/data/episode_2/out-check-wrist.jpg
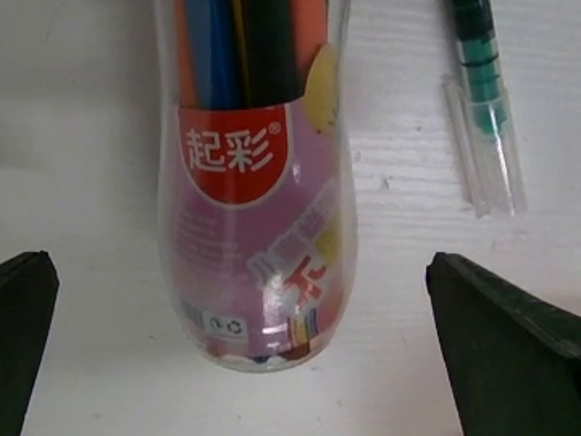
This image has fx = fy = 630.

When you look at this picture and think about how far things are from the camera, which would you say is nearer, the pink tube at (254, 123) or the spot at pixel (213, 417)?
the pink tube at (254, 123)

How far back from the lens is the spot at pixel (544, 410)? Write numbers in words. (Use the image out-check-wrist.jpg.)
nine centimetres

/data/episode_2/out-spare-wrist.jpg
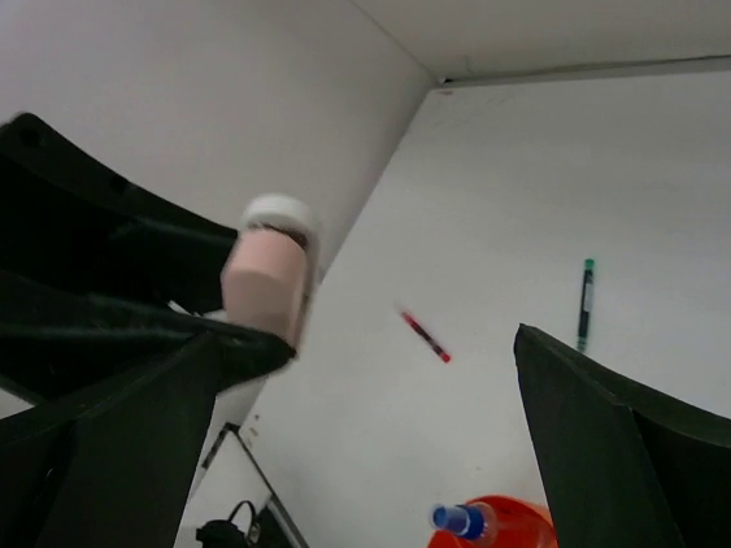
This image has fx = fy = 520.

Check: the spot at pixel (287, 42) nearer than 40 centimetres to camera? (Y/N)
N

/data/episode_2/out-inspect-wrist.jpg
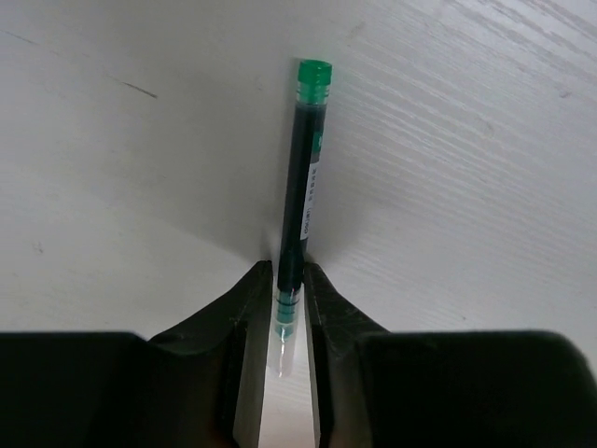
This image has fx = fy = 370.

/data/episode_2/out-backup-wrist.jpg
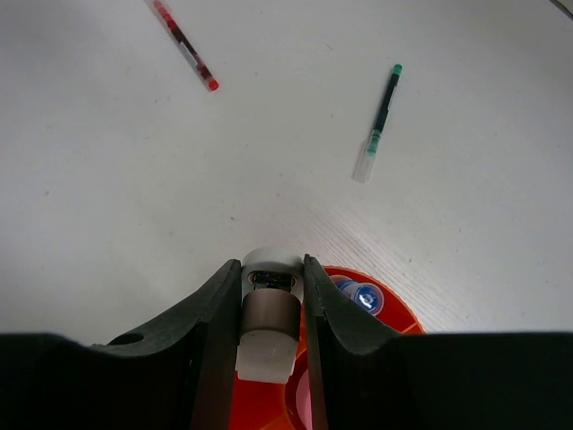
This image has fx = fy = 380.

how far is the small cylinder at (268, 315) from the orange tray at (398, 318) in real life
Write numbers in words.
fifteen centimetres

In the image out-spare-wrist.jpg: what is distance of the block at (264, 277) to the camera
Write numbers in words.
sixteen centimetres

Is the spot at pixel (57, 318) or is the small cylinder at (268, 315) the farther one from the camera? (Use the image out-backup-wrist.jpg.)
the spot at pixel (57, 318)

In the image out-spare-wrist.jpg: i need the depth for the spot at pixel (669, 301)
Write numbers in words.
forty-five centimetres

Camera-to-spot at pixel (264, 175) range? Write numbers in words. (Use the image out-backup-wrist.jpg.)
thirty-six centimetres

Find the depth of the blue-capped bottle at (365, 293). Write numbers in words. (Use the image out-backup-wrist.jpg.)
eighteen centimetres

